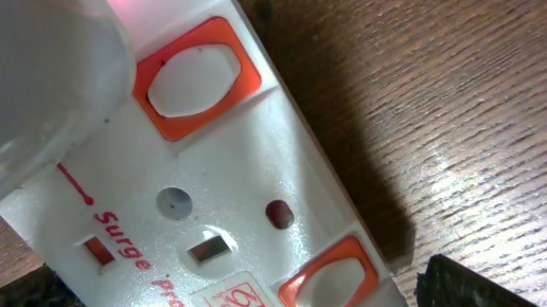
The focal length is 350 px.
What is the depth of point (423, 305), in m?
0.096
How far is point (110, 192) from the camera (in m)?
0.068
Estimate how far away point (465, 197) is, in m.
0.094
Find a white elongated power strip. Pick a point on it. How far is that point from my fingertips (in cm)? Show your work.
Where the fingertips would meet: pixel (261, 269), depth: about 9.5 cm
White elongated power strip: pixel (141, 217), depth: about 7.0 cm
Ahead = object depth - fingertip depth = 7.0 - 9.5 = -2.5 cm
Right of the fingertips: about -2.4 cm
Down from the fingertips: about -2.0 cm
Straight-line distance = sqrt(ahead^2 + right^2 + down^2) = sqrt((-2.5)^2 + (-2.4)^2 + (-2.0)^2) = 4.0 cm
